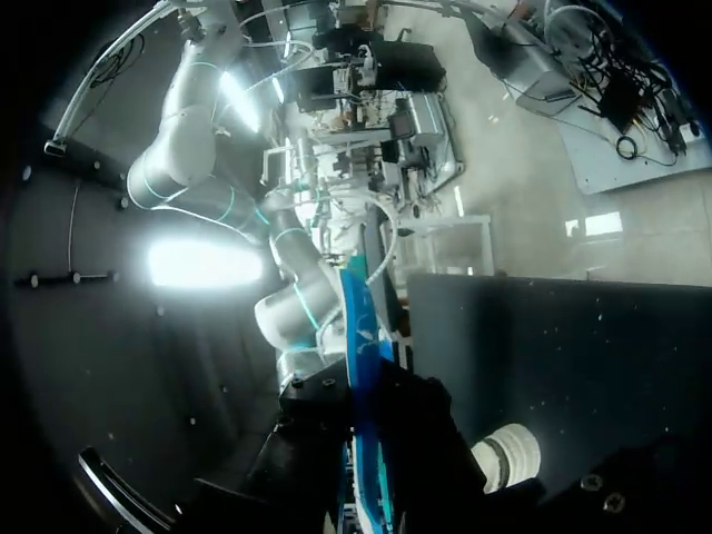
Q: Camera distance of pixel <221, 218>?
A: Pixel <221, 218> sits about 18.3 in away.
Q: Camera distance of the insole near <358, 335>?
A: The insole near <358, 335> sits about 3.6 in away.
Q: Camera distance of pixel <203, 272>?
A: Pixel <203, 272> sits about 95.0 in away.
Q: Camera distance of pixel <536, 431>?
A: Pixel <536, 431> sits about 5.5 in away.
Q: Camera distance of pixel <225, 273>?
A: Pixel <225, 273> sits about 116.3 in away.
